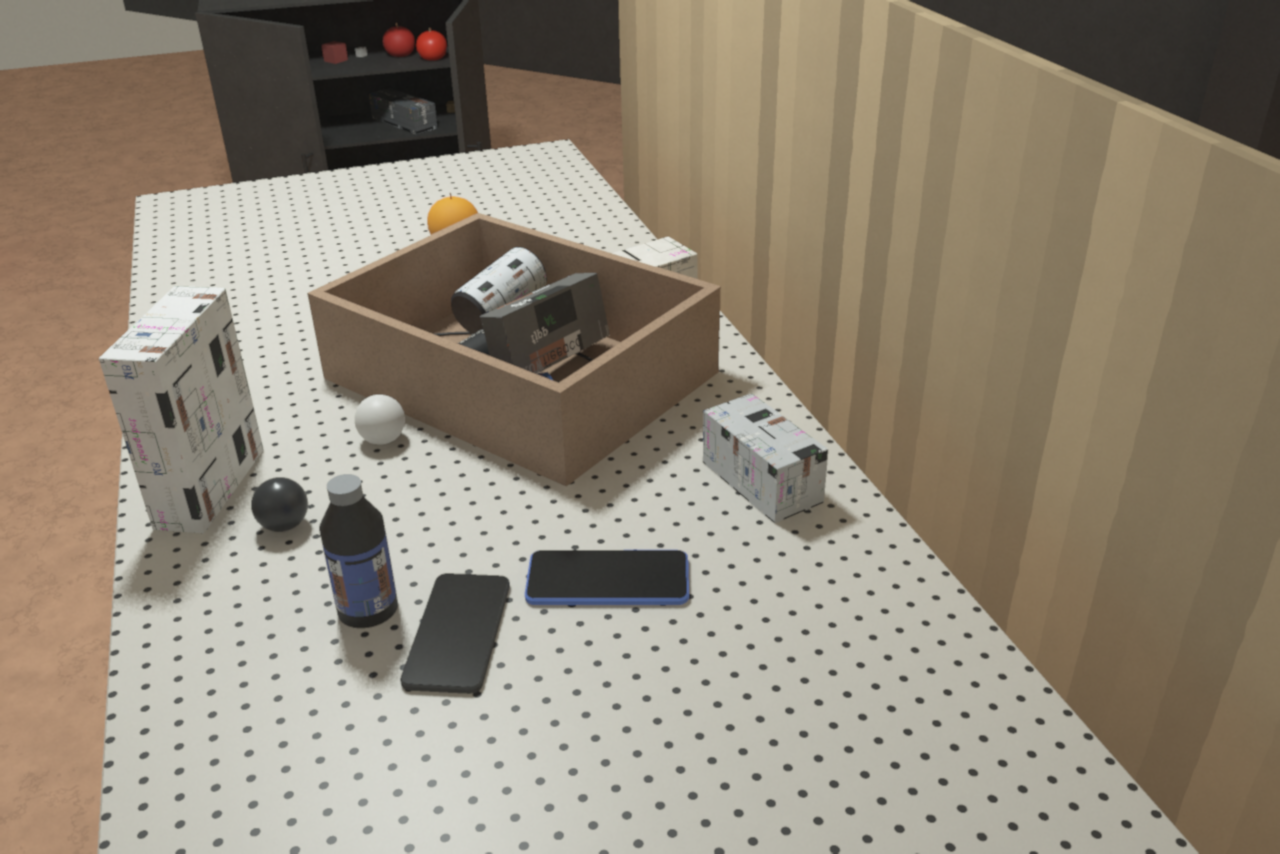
what length is the box @ (764, 457)
Answer in inches. 6.1 inches
I need the width of the ball @ (279, 504). Answer in inches. 2.1 inches
Could you tell me the width of the box @ (764, 457)? Answer in inches. 3.6 inches
